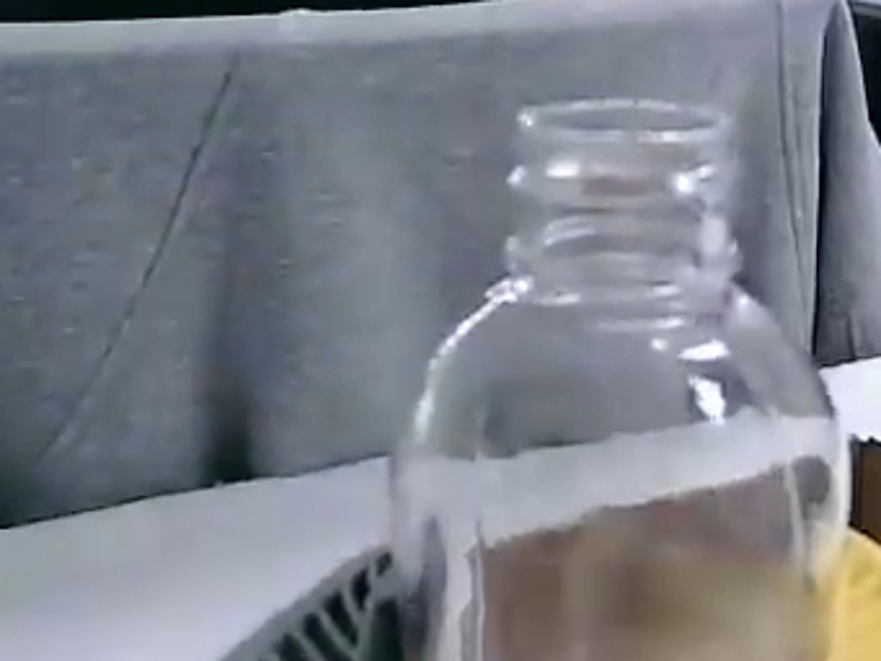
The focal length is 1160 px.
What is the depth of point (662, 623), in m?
0.099
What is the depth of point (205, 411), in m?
0.459
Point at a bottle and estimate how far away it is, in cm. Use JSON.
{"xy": [616, 484], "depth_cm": 9.7}
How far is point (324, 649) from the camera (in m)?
0.104
